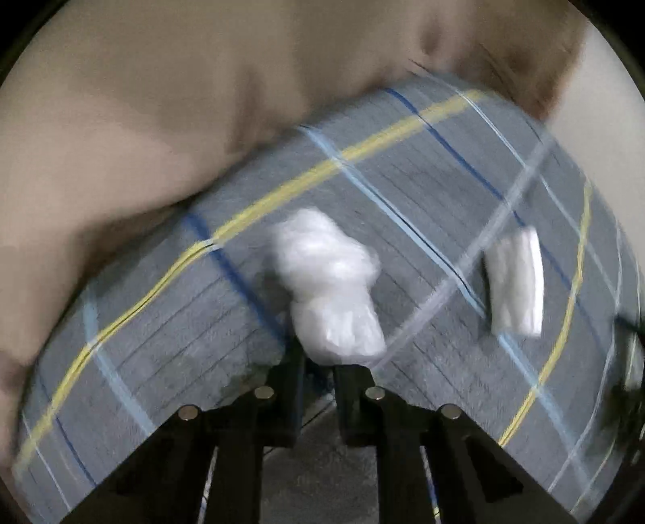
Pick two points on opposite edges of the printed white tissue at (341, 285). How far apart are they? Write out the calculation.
Real size ~ 3.8 cm
Endpoints: (290, 289), (373, 283)
Size in pixels = sqrt((373 - 290)**2 + (289 - 283)**2) = 83 px
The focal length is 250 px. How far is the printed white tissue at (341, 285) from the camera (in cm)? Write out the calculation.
Depth = focal length * real size / size in pixels = 250 * 3.8 / 83 = 11.4 cm
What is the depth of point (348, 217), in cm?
14.3
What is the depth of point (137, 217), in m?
0.10
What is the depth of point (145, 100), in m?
0.06
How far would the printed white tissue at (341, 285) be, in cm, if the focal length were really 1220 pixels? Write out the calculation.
Depth = focal length * real size / size in pixels = 1220 * 3.8 / 83 = 55.9 cm
